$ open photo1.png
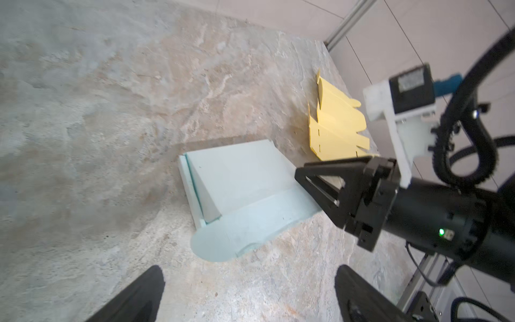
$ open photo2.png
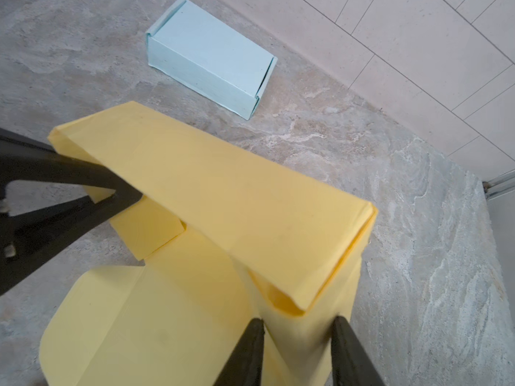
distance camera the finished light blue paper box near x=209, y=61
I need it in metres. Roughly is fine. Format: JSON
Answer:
{"estimate_m": 0.33}
